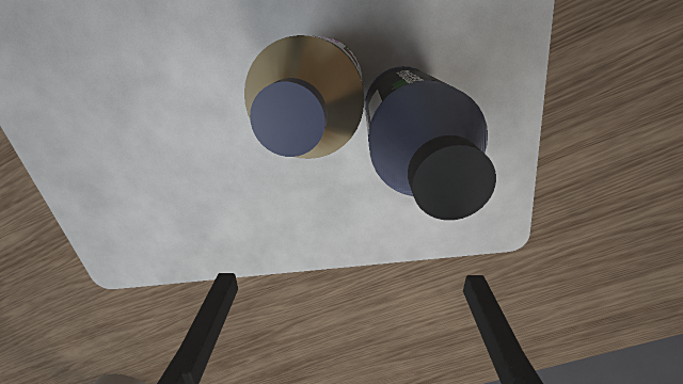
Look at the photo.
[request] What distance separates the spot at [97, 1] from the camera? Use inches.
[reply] 9.6 in
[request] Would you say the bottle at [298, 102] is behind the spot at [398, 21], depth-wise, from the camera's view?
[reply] No
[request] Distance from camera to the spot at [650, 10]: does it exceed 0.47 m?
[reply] No
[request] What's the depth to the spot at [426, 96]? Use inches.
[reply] 5.7 in
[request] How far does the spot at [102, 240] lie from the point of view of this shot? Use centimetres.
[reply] 33.7 cm
